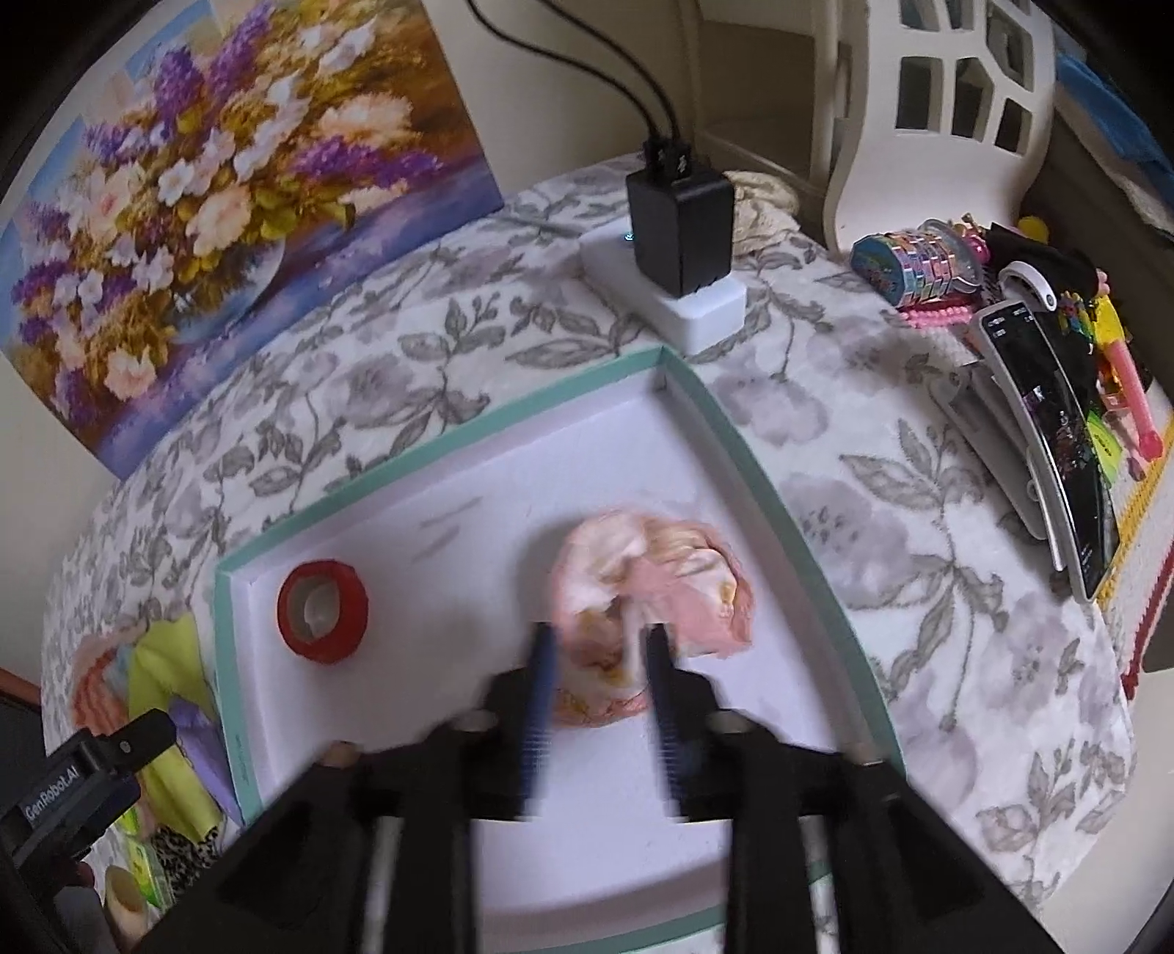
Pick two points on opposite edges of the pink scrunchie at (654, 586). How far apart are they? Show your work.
True span ≈ 7.6 cm
Opposite edges: (550, 620), (753, 612)
Span in pixels = √((753 − 550)² + (620 − 612)²) = 203 px
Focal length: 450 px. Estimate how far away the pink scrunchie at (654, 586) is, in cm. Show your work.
Depth = focal length × true span ÷ span in pixels = 450 × 7.6 ÷ 203 = 16.8 cm
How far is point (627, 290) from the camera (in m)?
0.249
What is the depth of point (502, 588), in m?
0.200
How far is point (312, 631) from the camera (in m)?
0.207
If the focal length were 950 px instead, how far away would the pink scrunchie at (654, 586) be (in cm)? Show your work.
Depth = focal length × true span ÷ span in pixels = 950 × 7.6 ÷ 203 = 35.6 cm
